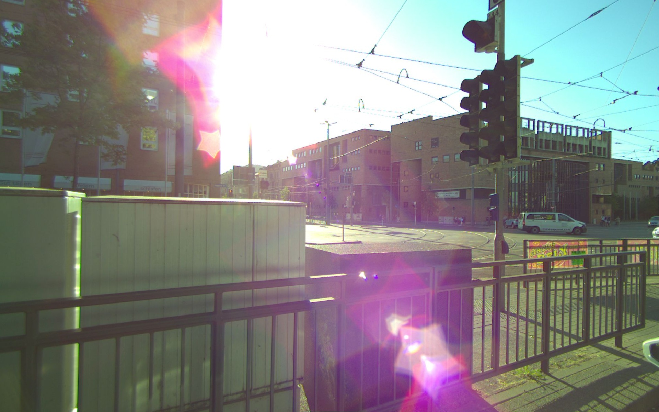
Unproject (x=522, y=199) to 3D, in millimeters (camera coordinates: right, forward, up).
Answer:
(36626, 65083, 1638)

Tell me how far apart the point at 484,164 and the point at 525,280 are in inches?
162

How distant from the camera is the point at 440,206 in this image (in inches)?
2648

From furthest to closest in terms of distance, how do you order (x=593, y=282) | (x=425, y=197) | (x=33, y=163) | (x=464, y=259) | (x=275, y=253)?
1. (x=425, y=197)
2. (x=33, y=163)
3. (x=275, y=253)
4. (x=464, y=259)
5. (x=593, y=282)

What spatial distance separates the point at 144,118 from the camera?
502 inches

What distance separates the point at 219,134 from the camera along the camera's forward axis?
1089 inches

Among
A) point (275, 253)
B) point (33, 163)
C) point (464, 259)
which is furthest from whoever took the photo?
point (33, 163)

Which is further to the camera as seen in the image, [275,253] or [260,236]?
[260,236]

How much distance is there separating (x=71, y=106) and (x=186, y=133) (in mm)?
10755

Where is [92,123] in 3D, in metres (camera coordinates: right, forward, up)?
(-7.72, 10.87, 2.62)

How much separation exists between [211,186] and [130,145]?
6.27 metres

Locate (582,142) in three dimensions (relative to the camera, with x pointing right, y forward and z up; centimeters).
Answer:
(5467, 7380, 1386)

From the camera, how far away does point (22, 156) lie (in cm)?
1818

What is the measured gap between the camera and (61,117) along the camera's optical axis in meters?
11.2

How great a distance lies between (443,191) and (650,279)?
200 feet

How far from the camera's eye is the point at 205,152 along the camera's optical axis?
2711 cm

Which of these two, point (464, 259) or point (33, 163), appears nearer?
point (464, 259)

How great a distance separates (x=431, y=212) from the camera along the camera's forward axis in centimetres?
6261

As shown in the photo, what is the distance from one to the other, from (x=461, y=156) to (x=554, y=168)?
7330 centimetres

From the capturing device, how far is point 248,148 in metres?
32.5

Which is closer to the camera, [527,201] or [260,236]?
[260,236]

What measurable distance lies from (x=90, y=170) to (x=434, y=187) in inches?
2364

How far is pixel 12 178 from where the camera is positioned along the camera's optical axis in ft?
69.6
